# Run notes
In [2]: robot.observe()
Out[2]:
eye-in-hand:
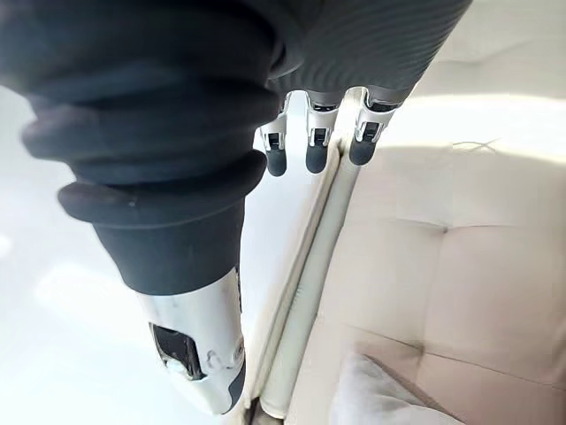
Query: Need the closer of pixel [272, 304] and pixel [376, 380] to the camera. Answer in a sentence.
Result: Of pixel [272, 304] and pixel [376, 380], the one in front from the camera's view is pixel [376, 380].
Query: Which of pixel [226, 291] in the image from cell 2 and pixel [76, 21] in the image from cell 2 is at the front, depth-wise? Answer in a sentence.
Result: Weighing pixel [226, 291] in the image from cell 2 against pixel [76, 21] in the image from cell 2 for camera distance, the nearer is pixel [76, 21] in the image from cell 2.
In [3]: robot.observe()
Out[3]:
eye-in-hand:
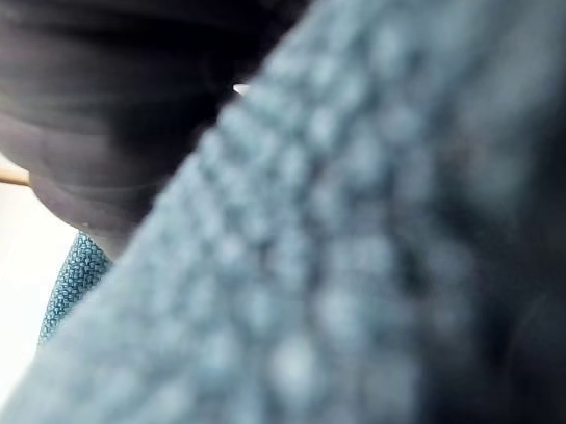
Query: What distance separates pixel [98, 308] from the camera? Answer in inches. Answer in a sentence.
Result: From where the picture was taken, pixel [98, 308] is about 2.9 inches away.
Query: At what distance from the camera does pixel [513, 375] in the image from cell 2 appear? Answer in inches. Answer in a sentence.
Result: The distance from the camera to pixel [513, 375] in the image from cell 2 is 14.1 inches.
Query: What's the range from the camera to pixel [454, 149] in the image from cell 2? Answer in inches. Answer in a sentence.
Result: The z-distance from the camera to pixel [454, 149] in the image from cell 2 is 21.5 inches.
